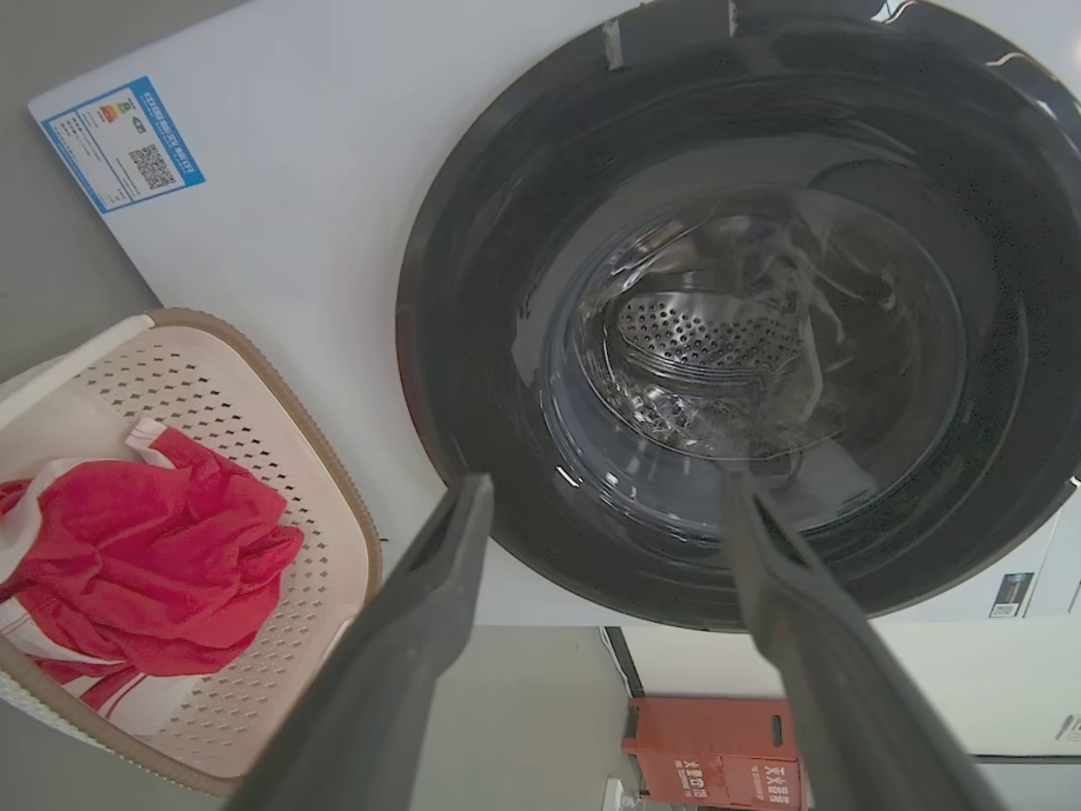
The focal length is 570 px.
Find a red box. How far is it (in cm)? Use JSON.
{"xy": [716, 752], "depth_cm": 142.1}
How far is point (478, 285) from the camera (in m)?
0.366
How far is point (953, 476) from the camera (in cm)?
40.1
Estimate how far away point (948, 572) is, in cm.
43.4
